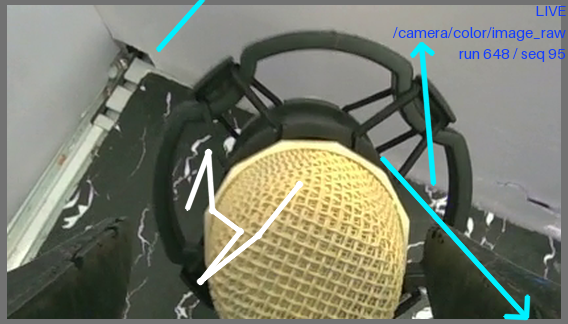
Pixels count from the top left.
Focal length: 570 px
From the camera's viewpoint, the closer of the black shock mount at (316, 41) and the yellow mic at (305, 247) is the yellow mic.
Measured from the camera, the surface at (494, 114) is 33.2 centimetres away.
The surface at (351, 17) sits 31.2 centimetres from the camera.
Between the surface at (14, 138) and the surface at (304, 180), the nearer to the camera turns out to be the surface at (304, 180).
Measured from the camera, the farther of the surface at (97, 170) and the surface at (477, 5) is the surface at (97, 170).
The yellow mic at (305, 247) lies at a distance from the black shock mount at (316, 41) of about 8.2 centimetres.
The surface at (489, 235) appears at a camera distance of 41.7 centimetres.
